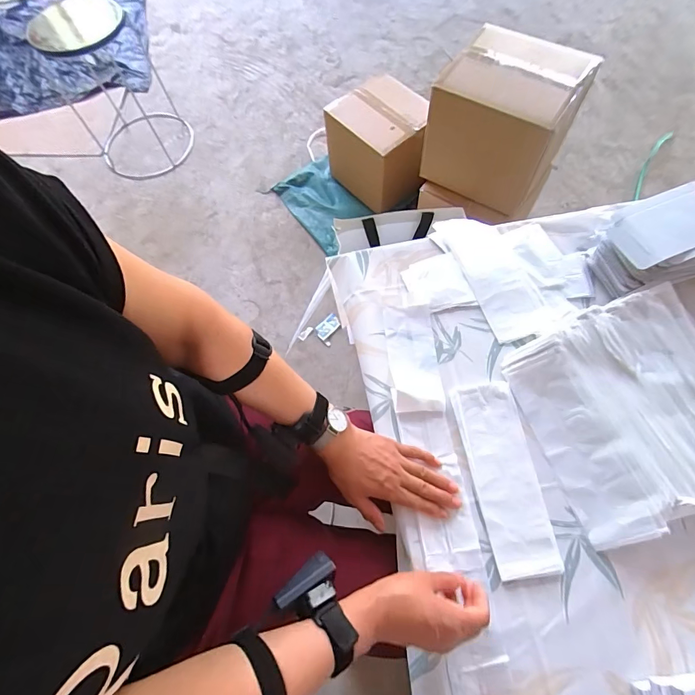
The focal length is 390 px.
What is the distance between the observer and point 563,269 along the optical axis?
645 mm

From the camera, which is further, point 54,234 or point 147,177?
point 147,177

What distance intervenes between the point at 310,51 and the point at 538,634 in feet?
7.013

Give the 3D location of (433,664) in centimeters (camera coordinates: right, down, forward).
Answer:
(10.1, 36.9, 44.8)

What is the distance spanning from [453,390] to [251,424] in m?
0.297

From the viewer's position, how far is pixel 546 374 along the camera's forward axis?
0.554 metres

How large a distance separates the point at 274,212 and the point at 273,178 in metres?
0.148

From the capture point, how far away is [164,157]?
1555mm

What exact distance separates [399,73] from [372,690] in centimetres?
206.2

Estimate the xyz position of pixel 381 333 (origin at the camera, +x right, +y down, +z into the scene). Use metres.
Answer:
(0.055, -0.023, 0.624)

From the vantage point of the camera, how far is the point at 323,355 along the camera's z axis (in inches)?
46.30

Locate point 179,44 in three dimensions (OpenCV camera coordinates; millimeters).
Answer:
(-807, -1455, 1857)

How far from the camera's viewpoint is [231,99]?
1.650 meters

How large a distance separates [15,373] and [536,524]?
22.24 inches

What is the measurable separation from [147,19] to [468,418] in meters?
2.519

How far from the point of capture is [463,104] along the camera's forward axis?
2.807ft

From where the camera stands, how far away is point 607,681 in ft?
1.460

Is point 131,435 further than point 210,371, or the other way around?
point 210,371

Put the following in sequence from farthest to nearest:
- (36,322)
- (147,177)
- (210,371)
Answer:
1. (147,177)
2. (210,371)
3. (36,322)

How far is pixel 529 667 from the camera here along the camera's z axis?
45.5cm

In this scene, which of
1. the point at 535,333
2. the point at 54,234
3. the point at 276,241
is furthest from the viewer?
the point at 276,241

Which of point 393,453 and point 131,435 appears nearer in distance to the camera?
point 131,435

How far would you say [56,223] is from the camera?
24.0cm
